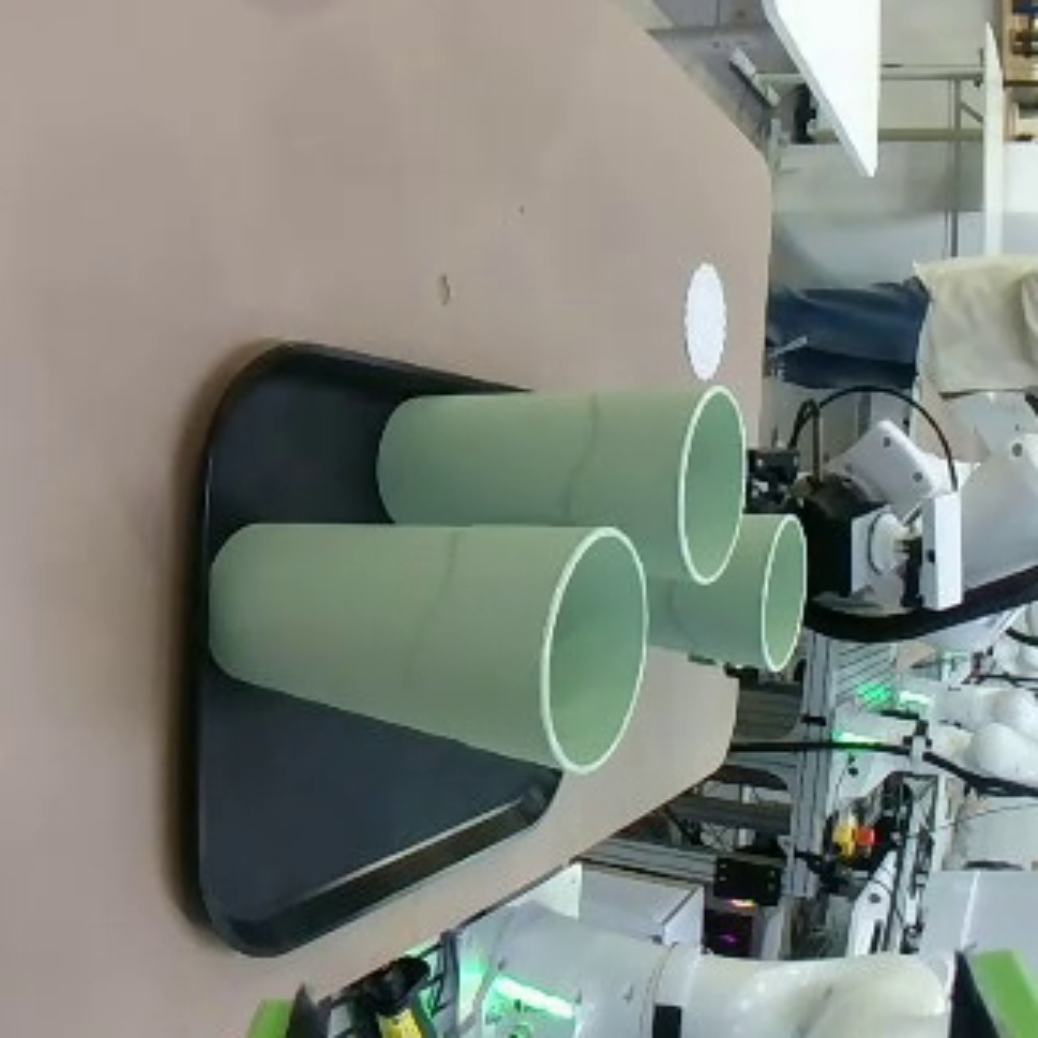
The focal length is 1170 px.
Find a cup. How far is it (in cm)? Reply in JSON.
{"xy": [483, 634], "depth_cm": 37.4}
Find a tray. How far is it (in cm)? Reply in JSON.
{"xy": [319, 811], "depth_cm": 52.3}
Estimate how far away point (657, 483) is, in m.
0.47
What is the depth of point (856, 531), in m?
0.76
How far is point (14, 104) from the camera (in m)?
0.32
